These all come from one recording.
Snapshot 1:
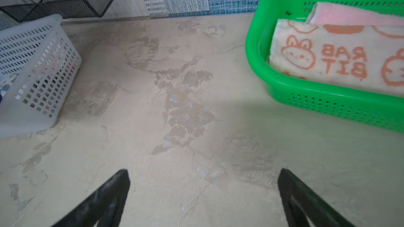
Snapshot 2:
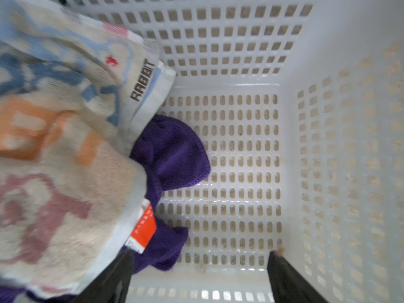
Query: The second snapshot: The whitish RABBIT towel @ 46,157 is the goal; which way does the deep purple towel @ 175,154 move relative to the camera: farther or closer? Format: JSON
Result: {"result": "closer"}
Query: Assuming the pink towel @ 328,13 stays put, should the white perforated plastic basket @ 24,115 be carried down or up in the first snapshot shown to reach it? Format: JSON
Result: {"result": "up"}
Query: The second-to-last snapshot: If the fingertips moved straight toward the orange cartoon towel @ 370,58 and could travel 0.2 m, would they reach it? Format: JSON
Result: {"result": false}
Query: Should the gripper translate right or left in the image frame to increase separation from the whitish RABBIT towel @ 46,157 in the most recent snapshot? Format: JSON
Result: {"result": "right"}
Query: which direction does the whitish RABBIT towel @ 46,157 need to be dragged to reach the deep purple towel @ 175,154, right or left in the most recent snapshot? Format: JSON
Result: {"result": "right"}
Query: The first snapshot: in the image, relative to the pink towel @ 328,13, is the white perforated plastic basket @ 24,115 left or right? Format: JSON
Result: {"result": "left"}
